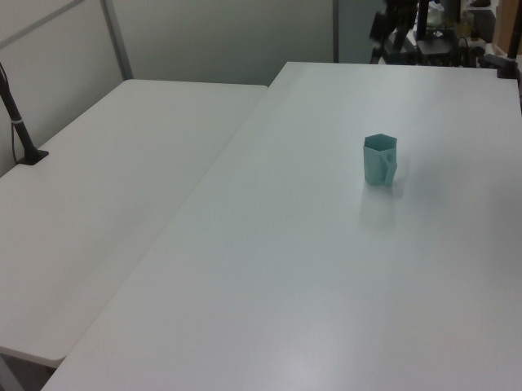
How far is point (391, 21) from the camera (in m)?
1.076
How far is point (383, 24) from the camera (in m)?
1.053
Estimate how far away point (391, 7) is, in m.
1.061
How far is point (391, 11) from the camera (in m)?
1.065
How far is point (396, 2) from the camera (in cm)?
104.9
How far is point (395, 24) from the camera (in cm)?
107.7
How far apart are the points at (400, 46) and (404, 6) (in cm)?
13.0
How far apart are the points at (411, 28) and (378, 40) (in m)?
0.138
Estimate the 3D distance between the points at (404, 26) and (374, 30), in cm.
9.5
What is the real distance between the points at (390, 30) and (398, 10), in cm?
4.4
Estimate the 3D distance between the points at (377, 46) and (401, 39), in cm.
9.7
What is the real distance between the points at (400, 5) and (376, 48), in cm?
10.0
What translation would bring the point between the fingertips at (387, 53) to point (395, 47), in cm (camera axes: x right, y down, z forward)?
2.8, -2.1, 2.5
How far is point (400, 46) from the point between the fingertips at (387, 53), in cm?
4.4
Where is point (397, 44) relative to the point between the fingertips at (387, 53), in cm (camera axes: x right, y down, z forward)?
3.0, -2.7, 1.9
